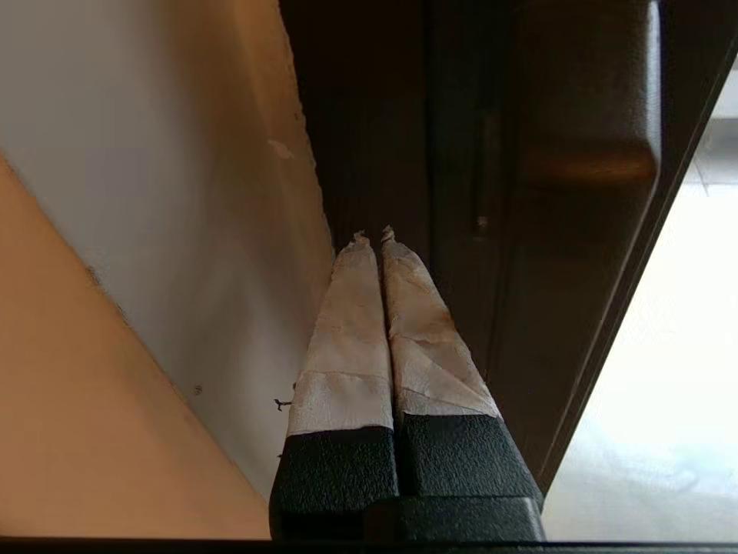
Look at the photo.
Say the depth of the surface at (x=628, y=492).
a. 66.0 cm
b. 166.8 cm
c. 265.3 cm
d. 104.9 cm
d
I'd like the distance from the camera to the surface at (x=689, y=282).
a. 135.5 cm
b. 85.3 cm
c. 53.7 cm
a
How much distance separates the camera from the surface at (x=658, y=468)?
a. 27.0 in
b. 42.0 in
b
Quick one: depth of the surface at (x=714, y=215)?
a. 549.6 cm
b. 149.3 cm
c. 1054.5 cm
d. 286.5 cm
b
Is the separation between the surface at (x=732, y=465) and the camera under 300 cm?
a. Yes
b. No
a
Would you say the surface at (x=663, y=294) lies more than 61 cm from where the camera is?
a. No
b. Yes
b
